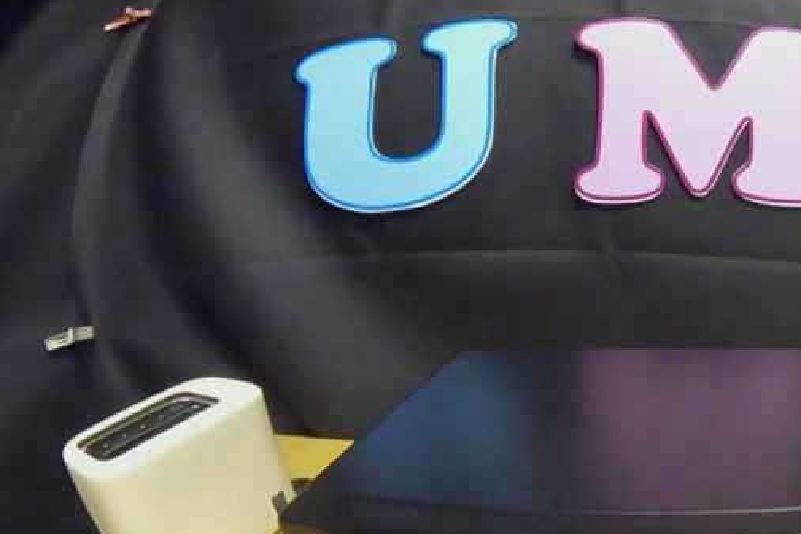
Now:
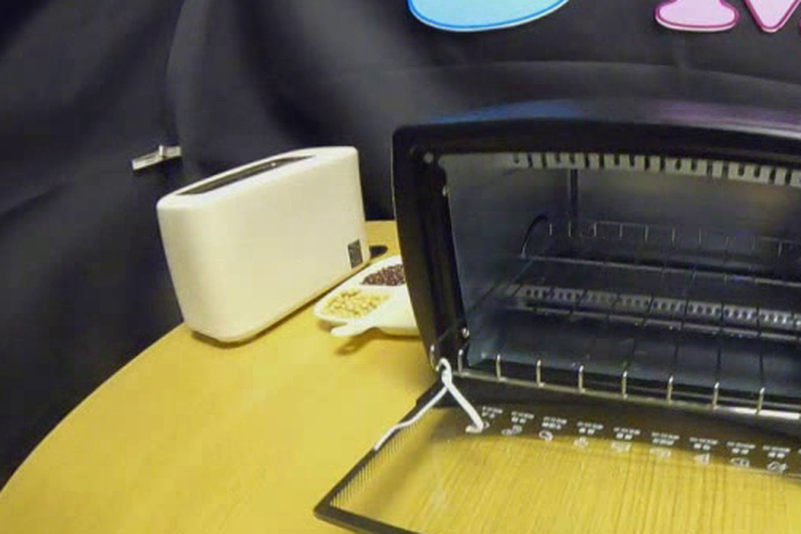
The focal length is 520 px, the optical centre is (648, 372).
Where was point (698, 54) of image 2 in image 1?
[624, 232]
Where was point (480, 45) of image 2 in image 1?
[387, 230]
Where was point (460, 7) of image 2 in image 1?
[362, 181]
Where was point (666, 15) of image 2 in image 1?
[586, 185]
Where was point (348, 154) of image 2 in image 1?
[253, 396]
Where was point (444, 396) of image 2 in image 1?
out of view
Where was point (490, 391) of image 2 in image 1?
out of view
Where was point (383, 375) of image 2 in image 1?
out of view
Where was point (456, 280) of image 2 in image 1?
out of view
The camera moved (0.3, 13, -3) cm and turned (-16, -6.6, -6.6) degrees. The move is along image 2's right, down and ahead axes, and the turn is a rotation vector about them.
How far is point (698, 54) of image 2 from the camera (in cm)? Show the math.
Same point in image 1: (624, 232)
Lens distortion: too large to triangulate
Estimated depth ≈ 58.4 cm
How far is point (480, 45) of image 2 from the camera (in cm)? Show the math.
Same point in image 1: (387, 230)
Lens distortion: too large to triangulate
Estimated depth ≈ 56.8 cm
